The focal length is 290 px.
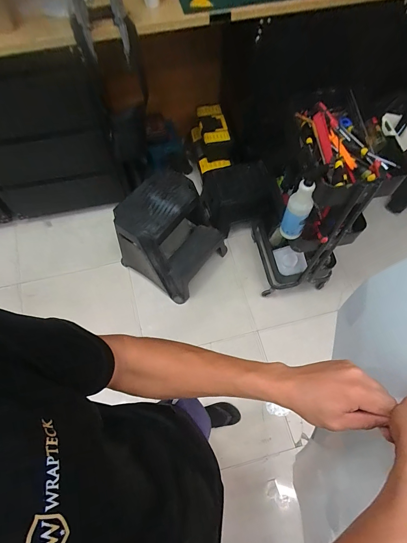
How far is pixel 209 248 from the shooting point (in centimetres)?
160.3

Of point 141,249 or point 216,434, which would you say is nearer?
point 216,434

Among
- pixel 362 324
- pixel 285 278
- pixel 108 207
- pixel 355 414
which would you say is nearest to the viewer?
pixel 355 414

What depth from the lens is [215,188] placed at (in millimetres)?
1850

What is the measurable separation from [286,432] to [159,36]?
1.74m

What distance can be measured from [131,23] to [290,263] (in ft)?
3.59

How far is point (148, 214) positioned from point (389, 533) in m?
1.42

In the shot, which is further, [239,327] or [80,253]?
[80,253]

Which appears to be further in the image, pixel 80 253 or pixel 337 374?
pixel 80 253

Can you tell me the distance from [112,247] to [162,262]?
40.8 cm

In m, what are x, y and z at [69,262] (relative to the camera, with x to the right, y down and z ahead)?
(-0.792, -0.023, 1.776)

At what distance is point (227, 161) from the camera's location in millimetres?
1840

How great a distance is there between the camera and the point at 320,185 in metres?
1.03

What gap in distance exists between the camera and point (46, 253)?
1812 mm

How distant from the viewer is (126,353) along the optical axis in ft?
1.21

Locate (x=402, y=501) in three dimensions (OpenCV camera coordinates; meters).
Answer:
(0.164, 0.189, 0.202)

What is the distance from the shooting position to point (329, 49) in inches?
58.83

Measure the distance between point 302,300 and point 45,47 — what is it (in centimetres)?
153.8

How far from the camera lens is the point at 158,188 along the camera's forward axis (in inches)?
57.36

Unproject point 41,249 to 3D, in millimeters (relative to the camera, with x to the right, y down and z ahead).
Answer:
(-965, -101, 1810)

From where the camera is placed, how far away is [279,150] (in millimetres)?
1630

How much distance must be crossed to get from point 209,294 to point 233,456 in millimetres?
876

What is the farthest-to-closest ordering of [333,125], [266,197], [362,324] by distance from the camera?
[266,197] → [333,125] → [362,324]
